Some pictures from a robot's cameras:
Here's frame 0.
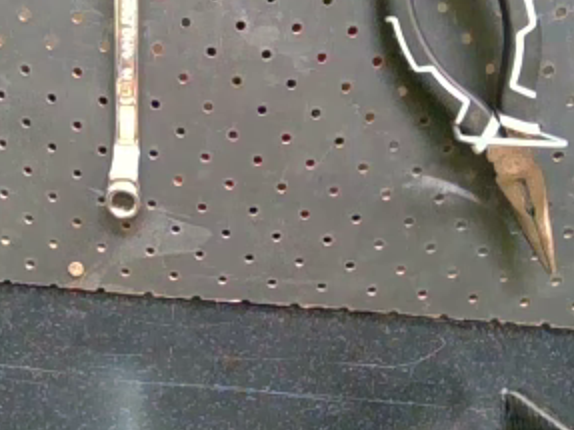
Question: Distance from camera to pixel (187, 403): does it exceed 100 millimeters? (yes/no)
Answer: yes

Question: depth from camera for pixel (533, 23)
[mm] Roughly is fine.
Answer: 296 millimeters

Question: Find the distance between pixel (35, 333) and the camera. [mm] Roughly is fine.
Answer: 313 millimeters

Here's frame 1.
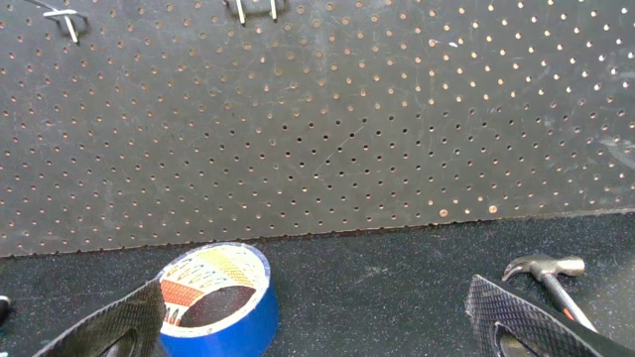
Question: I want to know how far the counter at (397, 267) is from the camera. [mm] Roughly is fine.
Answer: 301 millimeters

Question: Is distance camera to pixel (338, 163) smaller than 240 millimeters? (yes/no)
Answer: no

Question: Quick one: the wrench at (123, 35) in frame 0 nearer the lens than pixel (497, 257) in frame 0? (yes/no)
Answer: yes

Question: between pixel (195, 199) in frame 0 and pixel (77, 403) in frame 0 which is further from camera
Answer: pixel (195, 199) in frame 0

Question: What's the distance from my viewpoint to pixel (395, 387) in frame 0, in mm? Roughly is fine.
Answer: 321 millimeters

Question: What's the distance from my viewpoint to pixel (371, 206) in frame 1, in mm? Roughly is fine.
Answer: 337 millimeters

